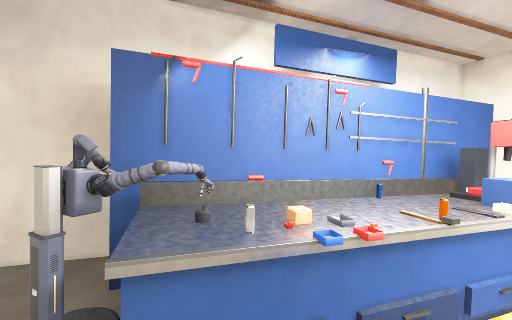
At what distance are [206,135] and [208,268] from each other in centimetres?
160.4

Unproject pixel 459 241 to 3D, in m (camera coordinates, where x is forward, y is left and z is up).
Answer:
(1.919, -1.626, -0.651)

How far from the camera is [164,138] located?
2447mm

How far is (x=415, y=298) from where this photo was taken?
1761mm

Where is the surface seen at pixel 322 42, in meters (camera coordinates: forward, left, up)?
(3.555, -0.984, 1.739)

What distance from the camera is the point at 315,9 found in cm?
333.3

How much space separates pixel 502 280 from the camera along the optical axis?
205.9 centimetres

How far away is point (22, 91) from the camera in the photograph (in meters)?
2.757

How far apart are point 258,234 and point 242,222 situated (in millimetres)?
273

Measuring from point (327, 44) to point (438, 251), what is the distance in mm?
3004

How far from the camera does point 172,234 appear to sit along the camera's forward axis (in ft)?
4.829

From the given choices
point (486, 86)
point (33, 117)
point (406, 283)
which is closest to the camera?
point (406, 283)

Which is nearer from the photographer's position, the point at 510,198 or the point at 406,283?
the point at 406,283

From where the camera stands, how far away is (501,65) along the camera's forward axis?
4.530m

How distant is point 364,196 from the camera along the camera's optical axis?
296.5 centimetres

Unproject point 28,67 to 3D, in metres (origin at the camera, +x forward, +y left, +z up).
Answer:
(2.766, 2.620, 1.065)

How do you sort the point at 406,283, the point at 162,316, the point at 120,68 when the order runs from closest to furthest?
the point at 162,316
the point at 406,283
the point at 120,68

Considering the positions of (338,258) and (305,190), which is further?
(305,190)

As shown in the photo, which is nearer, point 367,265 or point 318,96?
point 367,265

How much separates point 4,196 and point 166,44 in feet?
8.620

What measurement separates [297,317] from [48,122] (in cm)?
335.3

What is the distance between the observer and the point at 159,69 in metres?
2.428

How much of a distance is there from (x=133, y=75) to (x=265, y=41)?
213.7 cm
